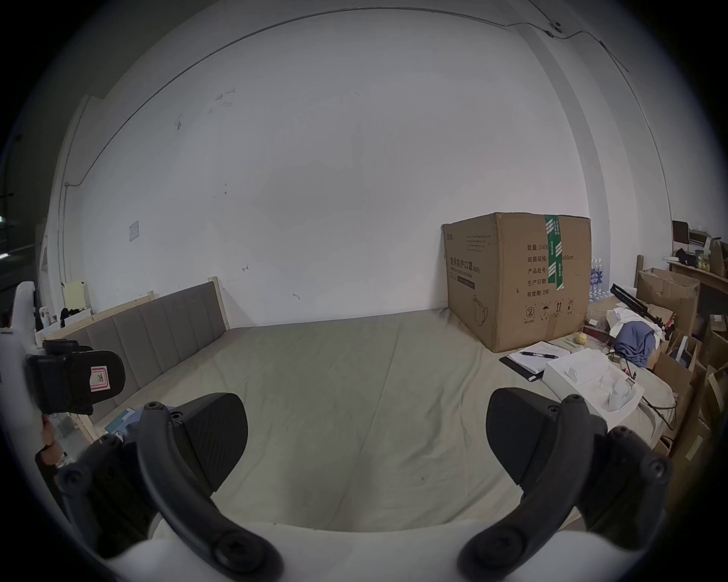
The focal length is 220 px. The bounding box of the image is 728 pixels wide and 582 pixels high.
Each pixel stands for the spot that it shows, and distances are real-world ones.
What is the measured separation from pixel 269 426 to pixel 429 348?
616mm

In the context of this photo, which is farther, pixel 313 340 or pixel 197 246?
pixel 197 246

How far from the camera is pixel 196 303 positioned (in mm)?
1044

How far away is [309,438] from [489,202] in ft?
4.729

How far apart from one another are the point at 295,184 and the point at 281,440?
125.9cm

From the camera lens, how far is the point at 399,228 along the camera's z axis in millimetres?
1189

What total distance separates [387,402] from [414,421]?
0.103 metres

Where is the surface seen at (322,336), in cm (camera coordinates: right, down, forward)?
(-20.3, 22.2, 104.4)

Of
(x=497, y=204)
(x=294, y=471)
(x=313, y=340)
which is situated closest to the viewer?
(x=294, y=471)

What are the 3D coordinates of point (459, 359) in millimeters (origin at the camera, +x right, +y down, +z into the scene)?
(333, 236, 683)

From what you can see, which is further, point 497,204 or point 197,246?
point 197,246

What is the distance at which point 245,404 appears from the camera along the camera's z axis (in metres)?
0.547

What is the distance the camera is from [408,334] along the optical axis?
956 millimetres

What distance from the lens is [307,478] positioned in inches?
12.27

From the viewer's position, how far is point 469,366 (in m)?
0.628

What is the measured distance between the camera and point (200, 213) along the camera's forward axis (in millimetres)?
1193

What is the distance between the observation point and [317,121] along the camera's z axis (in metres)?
1.055

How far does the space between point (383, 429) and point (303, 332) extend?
2.616ft

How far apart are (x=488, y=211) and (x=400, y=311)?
833 mm

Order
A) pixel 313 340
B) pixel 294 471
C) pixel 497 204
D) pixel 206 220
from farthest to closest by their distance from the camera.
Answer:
pixel 206 220
pixel 497 204
pixel 313 340
pixel 294 471

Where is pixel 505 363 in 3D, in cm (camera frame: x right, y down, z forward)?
(47.1, 23.9, 59.4)

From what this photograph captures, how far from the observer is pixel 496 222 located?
1.939 feet

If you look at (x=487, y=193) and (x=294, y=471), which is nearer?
(x=294, y=471)
